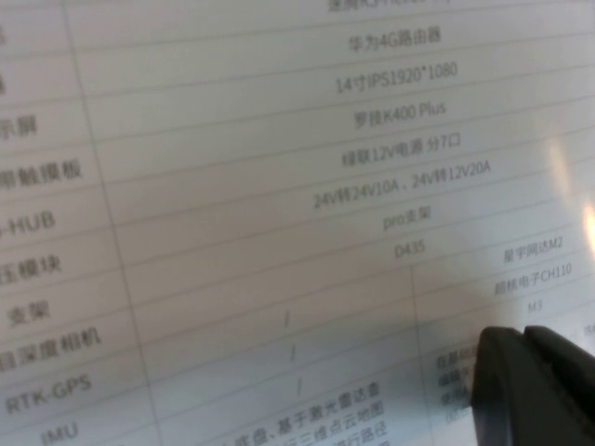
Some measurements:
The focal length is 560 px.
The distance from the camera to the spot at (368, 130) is 118 millimetres.
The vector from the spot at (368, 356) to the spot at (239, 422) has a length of 32 millimetres.
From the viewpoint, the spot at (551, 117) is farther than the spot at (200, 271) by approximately 21 millimetres.
